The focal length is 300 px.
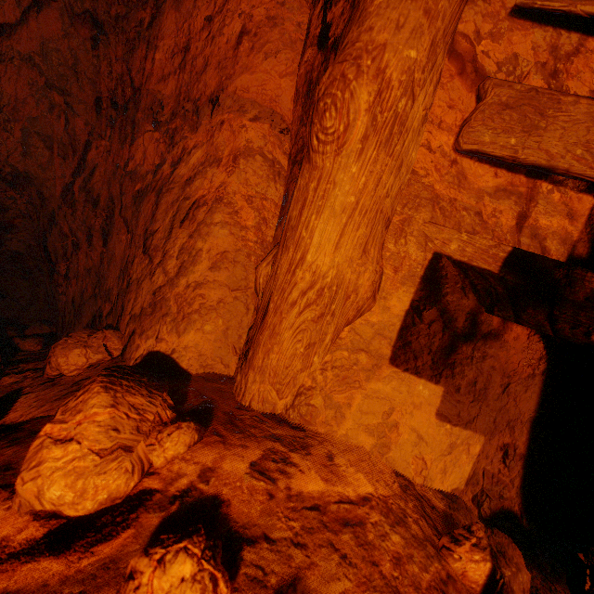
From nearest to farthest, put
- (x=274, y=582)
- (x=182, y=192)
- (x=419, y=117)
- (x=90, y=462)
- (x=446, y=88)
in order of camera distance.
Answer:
(x=274, y=582) → (x=90, y=462) → (x=419, y=117) → (x=446, y=88) → (x=182, y=192)

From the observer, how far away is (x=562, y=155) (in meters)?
1.01

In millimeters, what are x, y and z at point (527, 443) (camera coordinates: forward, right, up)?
(1268, 984, -624)

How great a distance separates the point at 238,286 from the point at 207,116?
98cm

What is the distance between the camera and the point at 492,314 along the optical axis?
1107mm

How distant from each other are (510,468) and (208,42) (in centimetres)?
252

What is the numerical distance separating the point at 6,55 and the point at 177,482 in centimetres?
351

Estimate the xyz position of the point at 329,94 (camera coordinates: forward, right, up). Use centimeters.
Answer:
(81, 9, 55)

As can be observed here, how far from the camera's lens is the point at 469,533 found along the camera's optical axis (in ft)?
2.74

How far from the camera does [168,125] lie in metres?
1.78

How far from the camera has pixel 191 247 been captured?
1.42 m

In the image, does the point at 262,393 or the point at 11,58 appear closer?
the point at 262,393

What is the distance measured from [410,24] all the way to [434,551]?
1.40m

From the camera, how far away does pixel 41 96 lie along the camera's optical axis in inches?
92.4

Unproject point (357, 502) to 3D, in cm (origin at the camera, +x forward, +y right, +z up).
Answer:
(76, 15, -52)

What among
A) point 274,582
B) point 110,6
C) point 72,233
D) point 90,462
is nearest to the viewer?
point 274,582

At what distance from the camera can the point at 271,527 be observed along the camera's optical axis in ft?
2.16

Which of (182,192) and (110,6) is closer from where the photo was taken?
(182,192)

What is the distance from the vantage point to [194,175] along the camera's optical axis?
5.20ft

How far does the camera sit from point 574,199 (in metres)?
1.17

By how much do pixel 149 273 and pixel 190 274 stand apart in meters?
0.29

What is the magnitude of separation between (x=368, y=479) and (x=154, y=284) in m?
1.24

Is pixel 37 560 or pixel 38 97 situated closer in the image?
pixel 37 560
